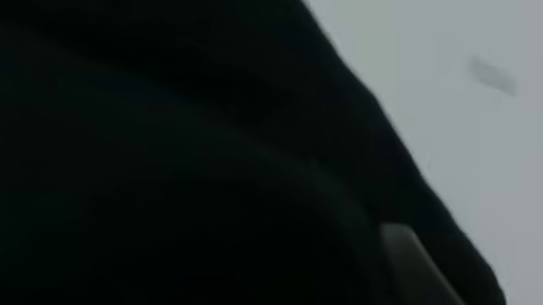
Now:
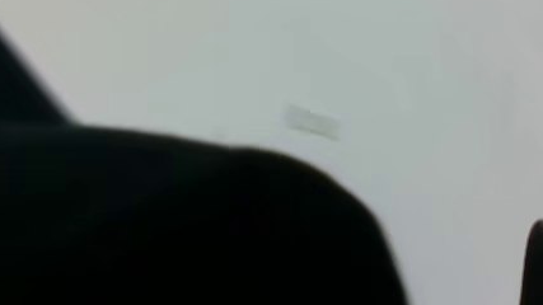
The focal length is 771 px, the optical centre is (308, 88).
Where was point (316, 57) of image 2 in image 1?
[492, 16]
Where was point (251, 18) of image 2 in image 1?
out of view
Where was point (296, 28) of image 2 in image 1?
out of view
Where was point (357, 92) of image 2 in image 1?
[527, 50]
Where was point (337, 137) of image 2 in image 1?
[510, 87]
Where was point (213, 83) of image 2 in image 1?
[407, 27]
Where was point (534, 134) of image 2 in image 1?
out of view
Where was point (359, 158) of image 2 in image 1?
[529, 107]
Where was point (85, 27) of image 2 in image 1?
out of view
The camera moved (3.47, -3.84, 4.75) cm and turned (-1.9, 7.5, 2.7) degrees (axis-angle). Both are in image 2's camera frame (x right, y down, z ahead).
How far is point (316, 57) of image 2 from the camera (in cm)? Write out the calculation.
Match in image 1: (492, 16)
Lens distortion: small
Without the rotation = (492, 16) rotated by (1.9, -7.5, -2.7) degrees = (384, -14)
Shift in y = -14 - 57 = -71 px
Pixels from centre = -14 - 88 = -102 px
Depth = (focal length · move down - pixels from centre · move ahead) / shift = (771 · (-3.84) - (-102) · 4.75) / (-71) = (-2960.64 - (-484.5)) / (-71) = -2476.14 / (-71) = 34.9 cm
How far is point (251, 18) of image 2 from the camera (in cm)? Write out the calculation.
Match in image 1: out of view, so can't triangulate
Depth ≈ 32.7 cm
